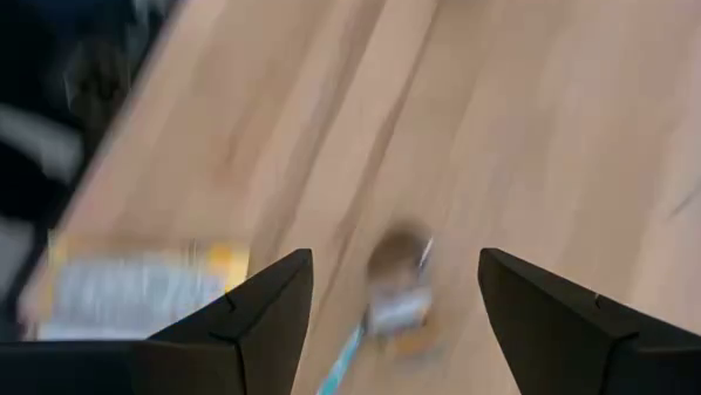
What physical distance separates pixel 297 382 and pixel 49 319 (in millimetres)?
173

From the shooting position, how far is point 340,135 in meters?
0.303

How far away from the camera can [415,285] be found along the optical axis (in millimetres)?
265

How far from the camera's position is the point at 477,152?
283mm

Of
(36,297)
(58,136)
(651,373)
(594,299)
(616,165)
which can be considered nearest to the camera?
(651,373)

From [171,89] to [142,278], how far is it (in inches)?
6.68

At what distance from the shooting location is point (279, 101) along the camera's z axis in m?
0.319

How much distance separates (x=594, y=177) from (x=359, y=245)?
0.576ft

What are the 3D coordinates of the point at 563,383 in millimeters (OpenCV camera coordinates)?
(40, 35, 69)

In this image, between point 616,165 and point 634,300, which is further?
point 616,165

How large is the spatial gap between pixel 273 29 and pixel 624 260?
1.082 ft

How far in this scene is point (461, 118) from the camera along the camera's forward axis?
29.2 cm

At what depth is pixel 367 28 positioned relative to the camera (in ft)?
1.068

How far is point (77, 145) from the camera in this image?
33.7 cm

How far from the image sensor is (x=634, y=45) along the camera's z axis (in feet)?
0.938

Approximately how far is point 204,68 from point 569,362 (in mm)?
351

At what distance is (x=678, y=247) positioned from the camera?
0.246 meters

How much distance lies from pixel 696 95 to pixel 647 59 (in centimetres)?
4.3

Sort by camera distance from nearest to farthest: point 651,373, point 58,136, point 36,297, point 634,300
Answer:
point 651,373 < point 634,300 < point 36,297 < point 58,136

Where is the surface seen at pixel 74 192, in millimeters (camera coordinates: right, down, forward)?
(-234, -4, 324)

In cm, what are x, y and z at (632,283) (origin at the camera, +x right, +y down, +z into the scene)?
(18.7, 5.7, 24.5)

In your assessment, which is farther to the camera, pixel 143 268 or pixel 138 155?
pixel 138 155
